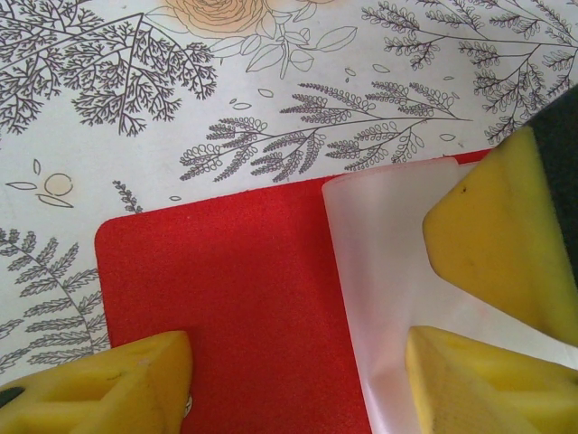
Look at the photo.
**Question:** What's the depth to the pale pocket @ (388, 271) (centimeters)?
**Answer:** 10.6 centimeters.

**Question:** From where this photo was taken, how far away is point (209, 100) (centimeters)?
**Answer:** 12.0 centimeters.

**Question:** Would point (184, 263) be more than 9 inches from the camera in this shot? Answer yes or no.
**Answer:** No.

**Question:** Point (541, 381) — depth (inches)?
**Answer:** 2.5 inches.

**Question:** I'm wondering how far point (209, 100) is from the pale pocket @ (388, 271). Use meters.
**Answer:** 0.081 meters.

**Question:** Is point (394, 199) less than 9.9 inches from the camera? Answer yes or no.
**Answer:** Yes.

